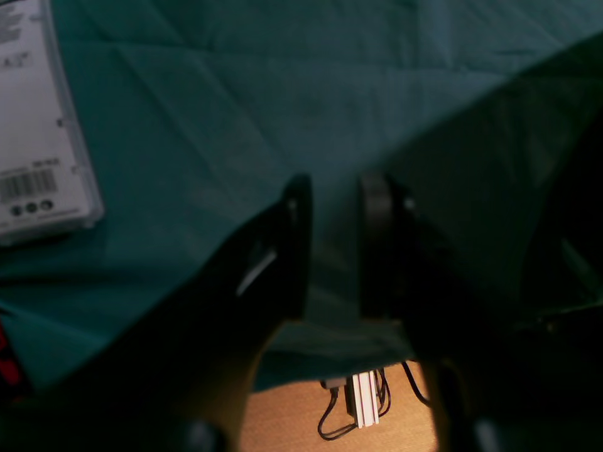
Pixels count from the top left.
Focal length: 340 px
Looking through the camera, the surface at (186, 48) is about 19.7 cm away.
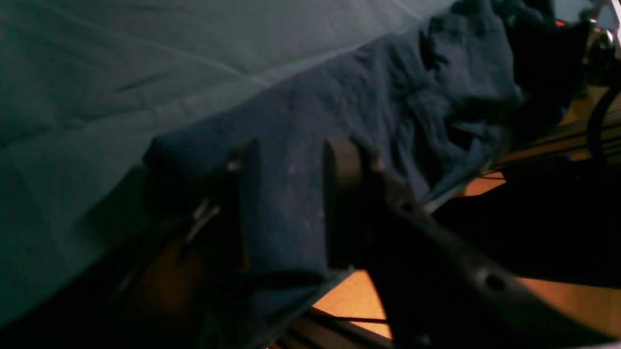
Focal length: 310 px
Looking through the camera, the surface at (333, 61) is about 20.9 cm away.
